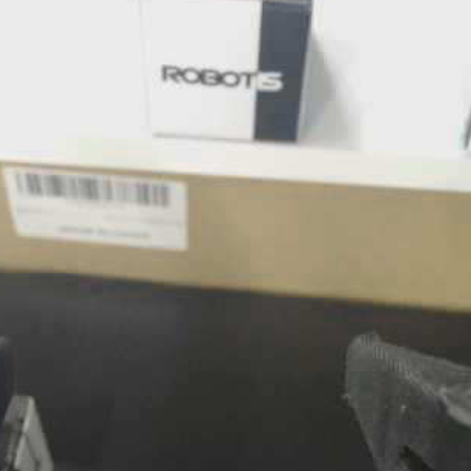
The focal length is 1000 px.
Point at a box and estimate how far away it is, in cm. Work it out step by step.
Pixel: (226, 19)
Opposite edges: (144, 47), (307, 47)
Apparent size = 307 - 144 = 163 px
Physical size ~ 4.6 cm
Depth = focal length * physical size / apparent size = 1000 * 4.6 / 163 = 28.2 cm
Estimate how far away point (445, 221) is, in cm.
37.1
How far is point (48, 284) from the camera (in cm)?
41.9
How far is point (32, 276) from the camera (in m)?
0.421
